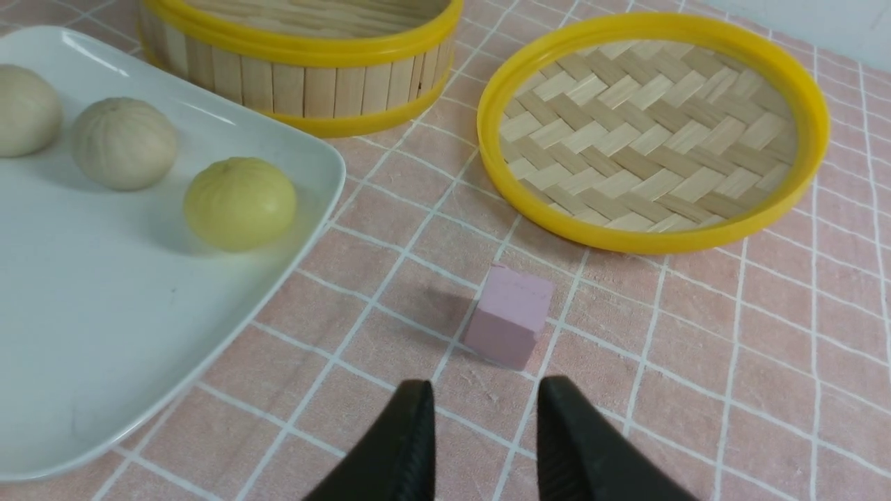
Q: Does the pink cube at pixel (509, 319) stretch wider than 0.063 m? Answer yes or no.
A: no
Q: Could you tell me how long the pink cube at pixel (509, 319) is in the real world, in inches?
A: approx. 2 in
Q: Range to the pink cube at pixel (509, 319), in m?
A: approx. 0.30 m
